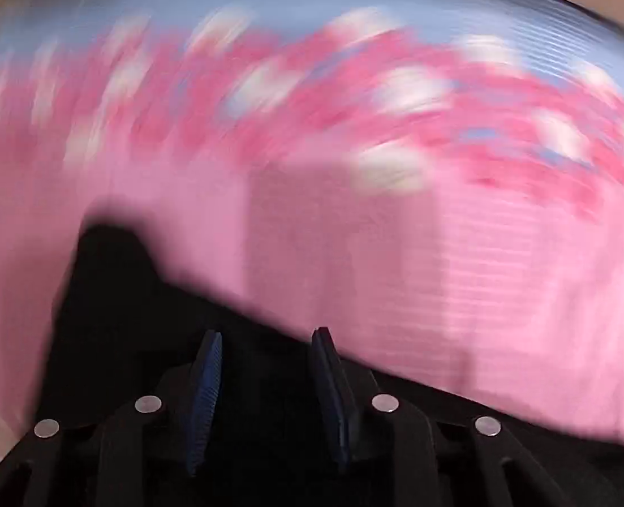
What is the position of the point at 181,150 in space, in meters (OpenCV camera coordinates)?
(-0.073, -0.058, 0.182)

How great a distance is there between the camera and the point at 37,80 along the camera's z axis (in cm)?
22.2

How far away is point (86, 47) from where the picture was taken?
22.3 cm

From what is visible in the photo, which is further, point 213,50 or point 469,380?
point 213,50

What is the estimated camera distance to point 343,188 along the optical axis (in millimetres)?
169

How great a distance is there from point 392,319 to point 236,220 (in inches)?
3.46

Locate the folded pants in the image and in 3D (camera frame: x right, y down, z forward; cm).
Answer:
(167,310), at (-6.9, 2.8, 15.6)

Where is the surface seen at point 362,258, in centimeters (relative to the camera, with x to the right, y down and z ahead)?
(2.3, 0.2, 16.0)

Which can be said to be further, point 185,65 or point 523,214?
point 185,65

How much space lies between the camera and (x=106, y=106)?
0.650 ft

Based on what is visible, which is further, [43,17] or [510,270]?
[43,17]

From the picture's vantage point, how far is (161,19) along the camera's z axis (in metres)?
0.217

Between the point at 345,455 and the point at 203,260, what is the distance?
0.121 metres

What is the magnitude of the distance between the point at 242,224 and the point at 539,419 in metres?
0.181

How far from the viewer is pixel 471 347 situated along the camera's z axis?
146 millimetres

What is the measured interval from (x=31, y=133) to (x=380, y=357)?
0.298 meters

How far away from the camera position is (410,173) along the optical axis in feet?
0.552

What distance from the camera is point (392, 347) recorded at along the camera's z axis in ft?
0.487
